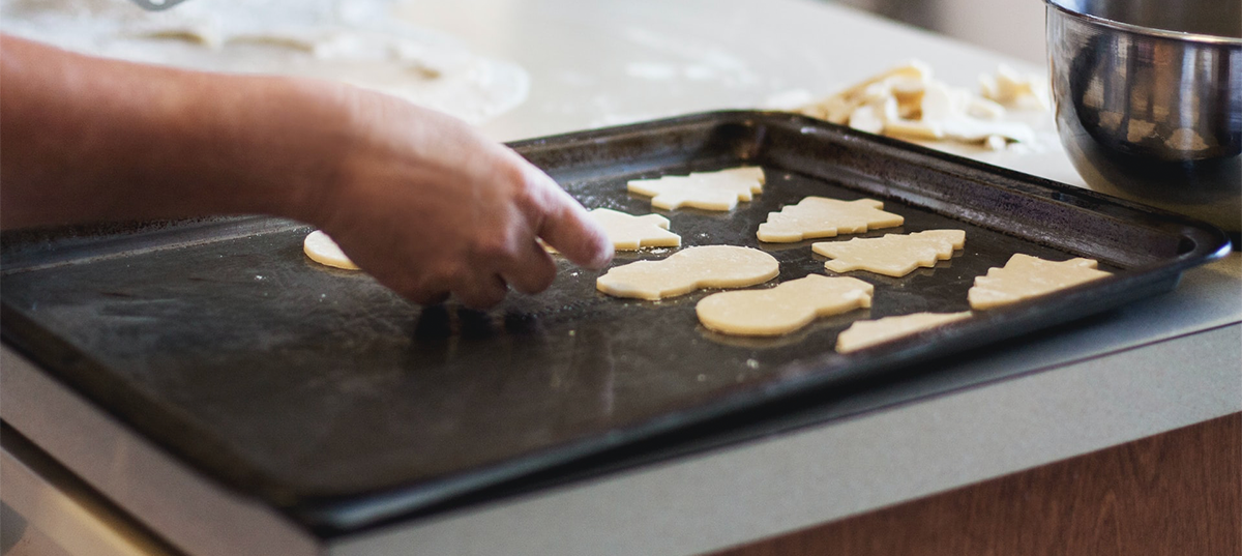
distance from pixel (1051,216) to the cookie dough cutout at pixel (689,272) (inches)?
7.2

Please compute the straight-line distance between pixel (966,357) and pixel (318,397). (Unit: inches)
9.6

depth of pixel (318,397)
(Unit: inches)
25.2

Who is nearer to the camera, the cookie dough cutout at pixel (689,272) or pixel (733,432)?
pixel (733,432)

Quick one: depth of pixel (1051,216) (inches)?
32.6

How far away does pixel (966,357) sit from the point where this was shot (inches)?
26.8

